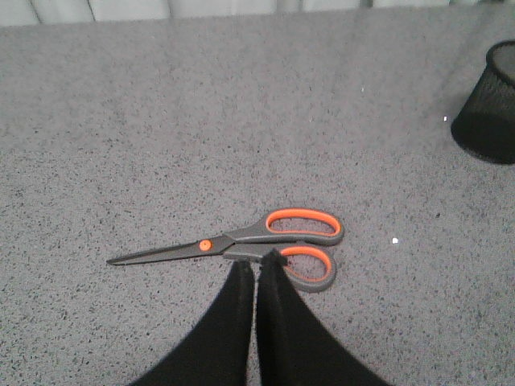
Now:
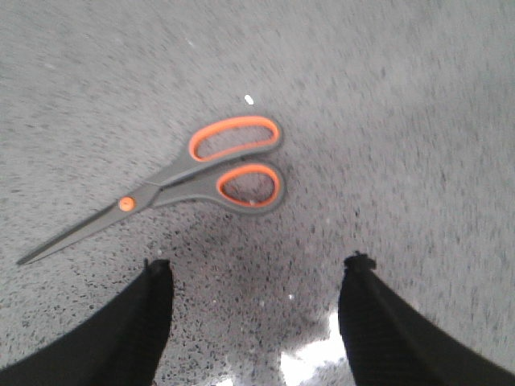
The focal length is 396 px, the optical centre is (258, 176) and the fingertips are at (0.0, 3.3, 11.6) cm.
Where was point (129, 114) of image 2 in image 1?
[228, 185]
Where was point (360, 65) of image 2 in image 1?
[419, 204]
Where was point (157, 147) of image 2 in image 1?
[240, 214]
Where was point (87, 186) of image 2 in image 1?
[180, 225]
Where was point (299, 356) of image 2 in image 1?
out of view
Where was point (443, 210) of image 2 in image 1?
[475, 343]
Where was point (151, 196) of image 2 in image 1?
[225, 246]
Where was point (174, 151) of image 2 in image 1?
[252, 220]
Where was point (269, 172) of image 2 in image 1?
[324, 259]
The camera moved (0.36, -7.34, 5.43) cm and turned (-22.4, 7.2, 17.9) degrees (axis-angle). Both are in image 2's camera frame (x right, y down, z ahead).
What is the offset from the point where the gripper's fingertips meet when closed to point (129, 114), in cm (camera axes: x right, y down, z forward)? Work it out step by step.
Same point in image 1: (228, 185)
Lens distortion: small
Without the rotation = (228, 185) rotated by (22.4, -7.2, -17.9) degrees = (153, 43)
Shift in y = 43 − 114 = -71 px
Pixels from centre = 43 − 176 = -133 px
Depth = (focal length × move down − pixels from centre × move ahead) / shift = (396 × (-7.34) − (-133) × 5.43) / (-71) = (-2906.64 − (-722.19)) / (-71) = -2184.45 / (-71) = 30.8 cm
Right of the camera = (x − centre x) × depth / focal length = (129 − 258) × 30.8 / 396 = -10.0 cm
Down from the camera = (y − centre y) × depth / focal length = (114 − 176) × 30.8 / 396 = -4.8 cm
From the fingertips = (right, down, depth) − fingertips = (-10.0, -4.8, 30.8) − (0.0, 3.3, 11.6) = (-10.0, -8.1, 19.2) cm
If I closed now, would that point be between the fingertips? no
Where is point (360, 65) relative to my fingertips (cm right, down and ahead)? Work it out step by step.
Same point in image 1: (419, 204)
Lens distortion: small
Without the rotation = (419, 204) rotated by (22.4, -7.2, -17.9) degrees = (349, 3)
Shift in y = 3 − 65 = -62 px
Pixels from centre = 3 − 176 = -173 px
Depth = (focal length × move down − pixels from centre × move ahead) / shift = (396 × (-7.34) − (-173) × 5.43) / (-62) = (-2906.64 − (-939.39)) / (-62) = -1967.25 / (-62) = 31.7 cm
Right of the camera = (x − centre x) × depth / focal length = (360 − 258) × 31.7 / 396 = 8.2 cm
Down from the camera = (y − centre y) × depth / focal length = (65 − 176) × 31.7 / 396 = -8.9 cm
From the fingertips = (right, down, depth) − fingertips = (8.2, -8.9, 31.7) − (0.0, 3.3, 11.6) = (8.2, -12.2, 20.1) cm
If I closed now, would that point be between the fingertips? no
